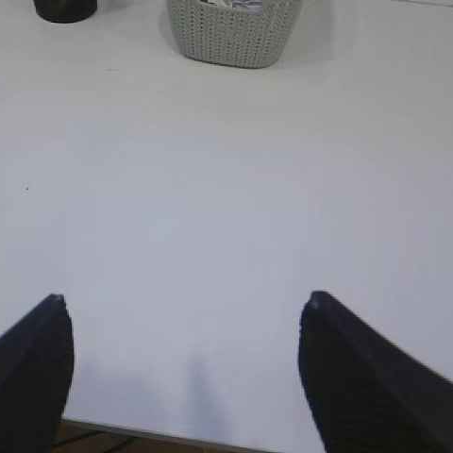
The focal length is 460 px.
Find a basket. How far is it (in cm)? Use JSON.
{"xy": [236, 38], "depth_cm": 49.9}
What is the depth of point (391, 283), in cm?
36.6
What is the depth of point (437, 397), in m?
0.072
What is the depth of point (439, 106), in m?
0.503
